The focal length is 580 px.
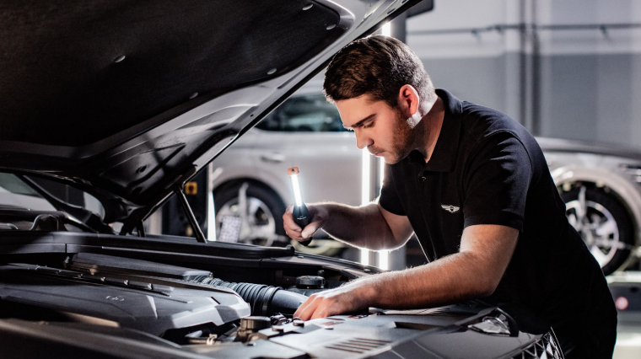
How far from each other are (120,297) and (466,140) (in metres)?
0.79

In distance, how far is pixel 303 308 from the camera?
1.04 m

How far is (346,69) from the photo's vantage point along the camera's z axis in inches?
49.8

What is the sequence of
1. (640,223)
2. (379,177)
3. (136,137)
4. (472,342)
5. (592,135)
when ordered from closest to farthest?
(472,342) → (136,137) → (379,177) → (640,223) → (592,135)

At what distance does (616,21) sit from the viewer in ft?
20.0

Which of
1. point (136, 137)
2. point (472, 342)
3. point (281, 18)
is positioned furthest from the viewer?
point (136, 137)

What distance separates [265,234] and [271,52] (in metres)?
3.20

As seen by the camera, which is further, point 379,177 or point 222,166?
point 222,166

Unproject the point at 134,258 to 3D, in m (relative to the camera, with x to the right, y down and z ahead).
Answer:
(-0.51, 0.21, 1.58)

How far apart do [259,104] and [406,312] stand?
2.48 ft

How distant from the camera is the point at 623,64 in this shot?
616cm

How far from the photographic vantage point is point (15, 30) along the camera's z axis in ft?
3.20

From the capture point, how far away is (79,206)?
189cm

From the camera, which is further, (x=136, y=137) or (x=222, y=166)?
(x=222, y=166)

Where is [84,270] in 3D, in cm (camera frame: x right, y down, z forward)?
(-56, 22, 138)

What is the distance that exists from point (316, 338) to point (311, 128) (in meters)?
3.67

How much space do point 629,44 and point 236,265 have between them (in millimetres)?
5981

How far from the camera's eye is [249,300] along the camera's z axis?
1293 mm

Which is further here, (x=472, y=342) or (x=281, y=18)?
(x=281, y=18)

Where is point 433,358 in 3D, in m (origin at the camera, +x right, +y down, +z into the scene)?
(0.17, 0.27, 0.86)

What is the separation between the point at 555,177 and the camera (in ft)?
13.5

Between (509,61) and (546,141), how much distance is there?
2277 mm

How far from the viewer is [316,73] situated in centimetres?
152
